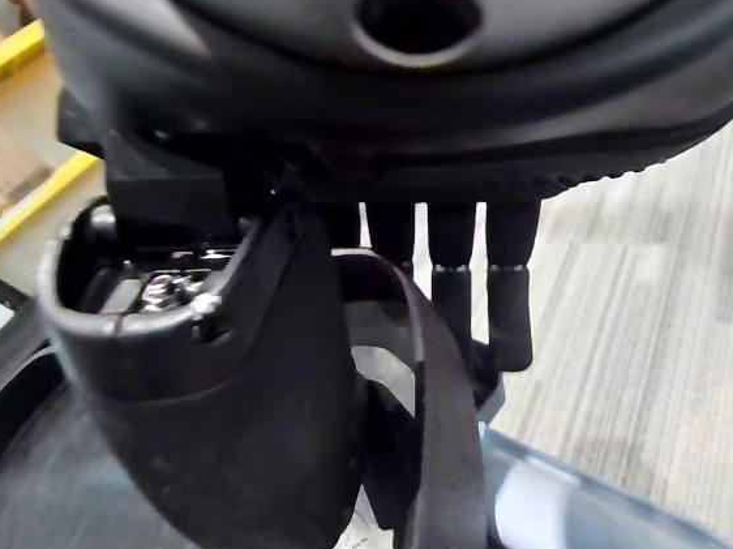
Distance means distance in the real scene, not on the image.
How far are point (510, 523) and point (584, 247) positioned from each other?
0.722m

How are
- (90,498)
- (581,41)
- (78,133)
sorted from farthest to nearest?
(90,498) > (78,133) > (581,41)

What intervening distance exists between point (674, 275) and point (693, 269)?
0.087 ft

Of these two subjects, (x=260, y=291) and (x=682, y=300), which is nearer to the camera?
(x=260, y=291)

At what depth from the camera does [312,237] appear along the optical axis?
2.68 inches

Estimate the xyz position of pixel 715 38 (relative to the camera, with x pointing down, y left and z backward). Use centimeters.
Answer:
(-3.2, -4.7, -5.0)

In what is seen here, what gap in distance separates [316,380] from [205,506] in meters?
0.026

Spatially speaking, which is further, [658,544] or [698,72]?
[658,544]

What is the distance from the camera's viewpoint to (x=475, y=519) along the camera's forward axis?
0.065 m

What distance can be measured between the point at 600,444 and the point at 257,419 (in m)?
0.625

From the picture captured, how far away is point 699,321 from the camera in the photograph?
547 millimetres

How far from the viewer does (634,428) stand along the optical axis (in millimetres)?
526

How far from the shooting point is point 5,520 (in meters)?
0.168

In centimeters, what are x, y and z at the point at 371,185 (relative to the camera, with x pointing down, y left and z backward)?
(-1.6, -0.1, -7.2)

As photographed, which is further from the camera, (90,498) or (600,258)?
(600,258)

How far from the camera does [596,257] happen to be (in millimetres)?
680

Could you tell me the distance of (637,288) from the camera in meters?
0.617

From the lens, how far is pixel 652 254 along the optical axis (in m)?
0.631

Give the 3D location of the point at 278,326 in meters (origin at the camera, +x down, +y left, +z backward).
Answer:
(0.008, 0.014, -0.062)

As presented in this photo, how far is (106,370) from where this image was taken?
0.051 meters

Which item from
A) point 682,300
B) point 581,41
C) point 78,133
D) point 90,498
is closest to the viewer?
point 581,41

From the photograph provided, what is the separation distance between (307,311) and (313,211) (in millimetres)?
17
